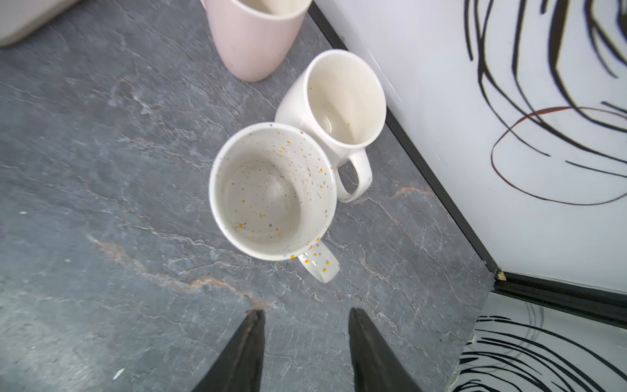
<question>Planning a pinch grasp on the mug at (273, 193): how wide is it?
[a] 16.1 centimeters
[b] 8.7 centimeters</question>
<answer>[b] 8.7 centimeters</answer>
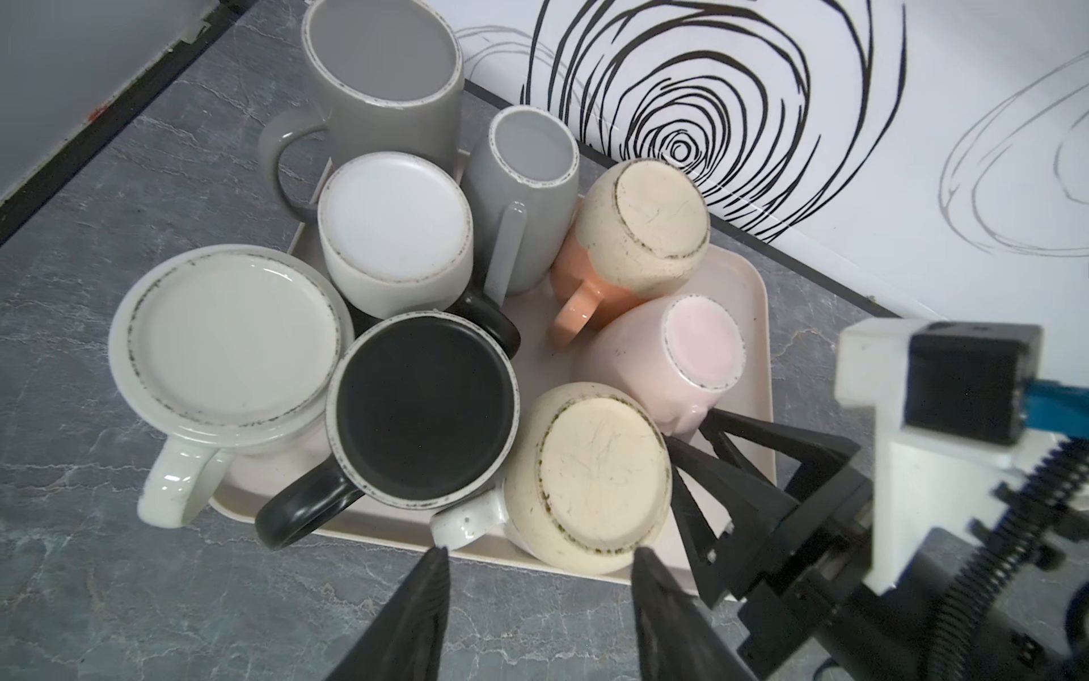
<question>Planning a pinch grasp on the handle at (323, 492): how wide is it (cm)?</question>
<answer>2.1 centimeters</answer>
